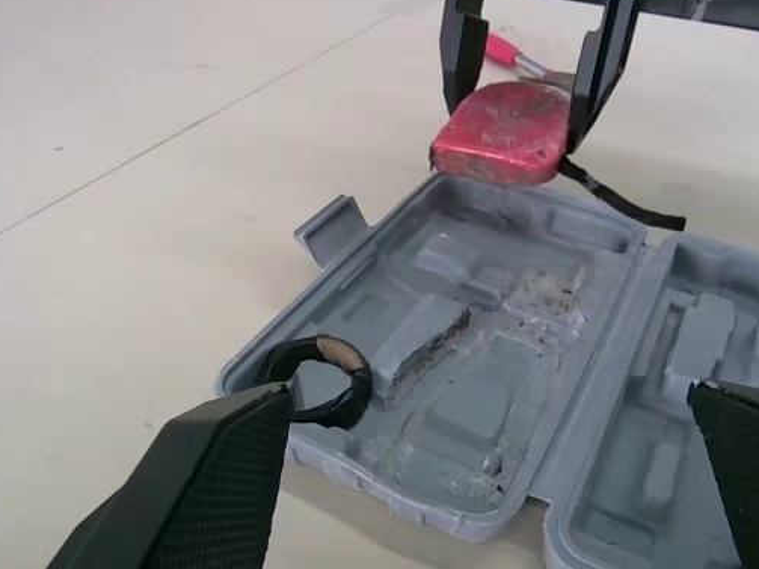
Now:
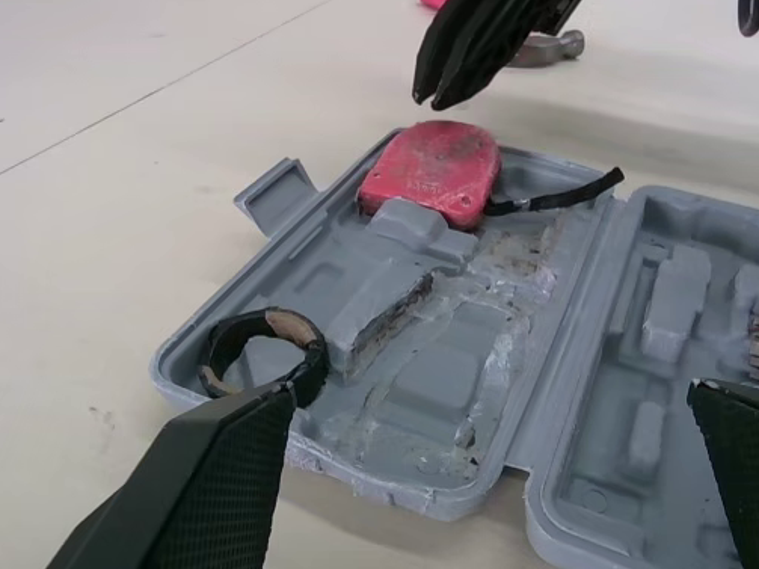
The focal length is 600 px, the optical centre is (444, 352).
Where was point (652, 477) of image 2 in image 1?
[664, 515]
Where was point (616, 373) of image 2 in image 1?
[637, 414]
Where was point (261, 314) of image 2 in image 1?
[313, 341]
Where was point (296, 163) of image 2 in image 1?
[350, 200]
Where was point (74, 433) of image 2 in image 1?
[143, 440]
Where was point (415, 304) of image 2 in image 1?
[453, 337]
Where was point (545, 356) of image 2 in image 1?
[571, 395]
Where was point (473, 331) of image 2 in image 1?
[505, 365]
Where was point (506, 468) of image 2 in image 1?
[529, 498]
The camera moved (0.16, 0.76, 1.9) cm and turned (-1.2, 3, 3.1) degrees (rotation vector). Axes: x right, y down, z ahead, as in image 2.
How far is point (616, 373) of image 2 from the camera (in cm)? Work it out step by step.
In image 1: (637, 414)
Lens distortion: small
Without the rotation = (637, 414) rotated by (1.2, -3, -3.1) degrees = (605, 391)
Parallax in y = 391 − 373 = 18 px
Pixels from centre = 391 − 352 = 39 px
Depth = (focal length × move down − pixels from centre × move ahead) / parallax = (600 × 0.76 − 39 × 1.9) / 18 = (456 − 74.1) / 18 = 381.9 / 18 = 21.2 cm
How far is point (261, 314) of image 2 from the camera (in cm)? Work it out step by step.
In image 1: (313, 341)
Lens distortion: small
Without the rotation = (313, 341) rotated by (1.2, -3, -3.1) degrees = (279, 336)
Parallax in y = 336 − 314 = 22 px
Pixels from centre = 336 − 352 = -16 px
Depth = (focal length × move down − pixels from centre × move ahead) / parallax = (600 × 0.76 − (-16) × 1.9) / 22 = (456 − (-30.4)) / 22 = 486.4 / 22 = 22.1 cm
